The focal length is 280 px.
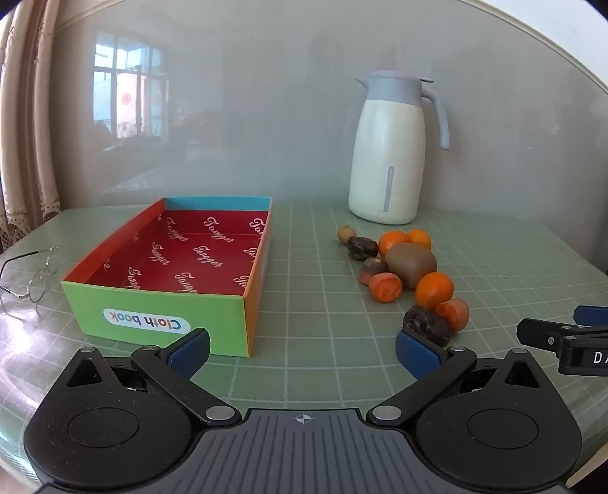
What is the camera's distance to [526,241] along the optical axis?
17.76 inches

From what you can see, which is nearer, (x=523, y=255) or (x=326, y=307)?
(x=326, y=307)

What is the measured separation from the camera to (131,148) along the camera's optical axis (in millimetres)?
512

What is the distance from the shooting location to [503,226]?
51.8 centimetres

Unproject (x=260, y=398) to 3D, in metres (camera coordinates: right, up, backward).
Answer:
(-0.029, -0.089, -0.171)

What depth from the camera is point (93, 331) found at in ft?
0.630

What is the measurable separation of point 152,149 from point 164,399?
61.2 cm

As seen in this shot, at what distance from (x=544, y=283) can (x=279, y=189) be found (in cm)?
51.6

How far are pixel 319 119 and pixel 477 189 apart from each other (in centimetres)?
39.4

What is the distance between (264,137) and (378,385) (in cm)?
49.1

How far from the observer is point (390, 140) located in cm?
40.6

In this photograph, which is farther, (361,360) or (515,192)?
(515,192)

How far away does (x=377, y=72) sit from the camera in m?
0.375

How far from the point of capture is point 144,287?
0.878ft

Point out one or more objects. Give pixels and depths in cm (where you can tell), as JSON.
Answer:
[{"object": "box", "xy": [167, 304], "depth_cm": 17.4}, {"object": "glasses", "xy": [36, 275]}]

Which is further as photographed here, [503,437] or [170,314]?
[170,314]

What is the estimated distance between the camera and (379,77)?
14.81 inches

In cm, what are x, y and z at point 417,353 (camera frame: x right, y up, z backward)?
(4.7, -3.7, -10.6)
